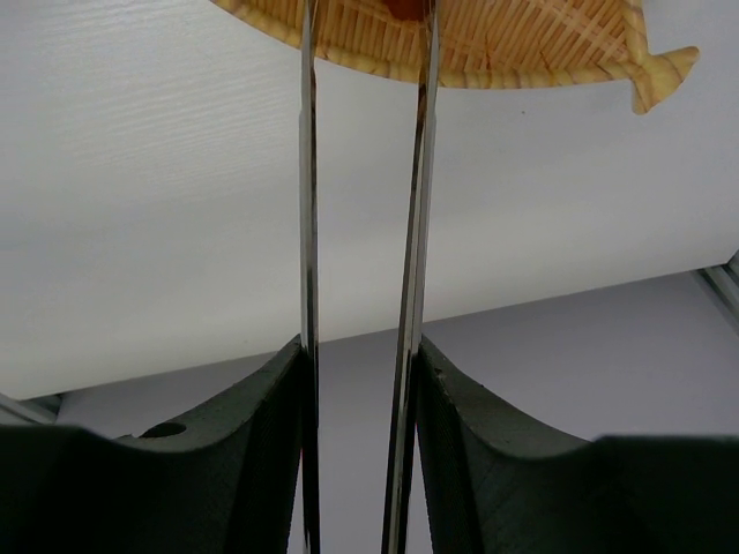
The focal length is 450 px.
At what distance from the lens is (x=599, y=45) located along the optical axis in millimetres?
197

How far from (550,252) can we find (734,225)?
172 millimetres

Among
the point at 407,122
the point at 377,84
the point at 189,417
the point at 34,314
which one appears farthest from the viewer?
the point at 34,314

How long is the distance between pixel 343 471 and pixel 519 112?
1.035 feet

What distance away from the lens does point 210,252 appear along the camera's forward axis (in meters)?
0.312

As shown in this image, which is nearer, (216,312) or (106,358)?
(216,312)

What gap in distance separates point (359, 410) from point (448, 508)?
0.353 metres

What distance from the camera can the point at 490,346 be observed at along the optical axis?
0.444m

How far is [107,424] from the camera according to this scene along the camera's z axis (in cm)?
44.9

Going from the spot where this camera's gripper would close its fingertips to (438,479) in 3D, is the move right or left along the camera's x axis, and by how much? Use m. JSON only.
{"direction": "right", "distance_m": 0.018}

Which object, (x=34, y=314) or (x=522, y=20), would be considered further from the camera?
(x=34, y=314)

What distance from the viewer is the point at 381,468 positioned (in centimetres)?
38.9

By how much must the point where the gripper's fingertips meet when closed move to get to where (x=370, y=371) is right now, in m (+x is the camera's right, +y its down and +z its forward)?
(0.004, 0.068, 0.295)

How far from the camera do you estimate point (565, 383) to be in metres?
0.416

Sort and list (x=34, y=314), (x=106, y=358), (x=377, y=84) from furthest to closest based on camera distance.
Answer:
(x=106, y=358), (x=34, y=314), (x=377, y=84)

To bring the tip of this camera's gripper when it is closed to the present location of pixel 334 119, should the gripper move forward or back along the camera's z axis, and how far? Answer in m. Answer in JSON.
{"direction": "forward", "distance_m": 0.098}

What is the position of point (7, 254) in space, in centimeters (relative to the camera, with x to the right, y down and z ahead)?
(-22.9, -1.7, 28.3)

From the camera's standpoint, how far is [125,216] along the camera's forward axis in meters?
0.276

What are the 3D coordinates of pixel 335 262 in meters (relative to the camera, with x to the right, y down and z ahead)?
(-0.026, -0.014, 0.342)

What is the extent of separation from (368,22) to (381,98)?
51 millimetres

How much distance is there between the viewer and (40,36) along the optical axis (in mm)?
193

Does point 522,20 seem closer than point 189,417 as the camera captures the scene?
No

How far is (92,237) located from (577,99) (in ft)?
1.010

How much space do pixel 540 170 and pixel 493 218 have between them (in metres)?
0.048

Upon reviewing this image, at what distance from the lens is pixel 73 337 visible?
1.188ft

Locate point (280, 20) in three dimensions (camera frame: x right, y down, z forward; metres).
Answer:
(-0.036, -0.105, 0.181)

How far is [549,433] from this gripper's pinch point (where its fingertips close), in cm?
8.2
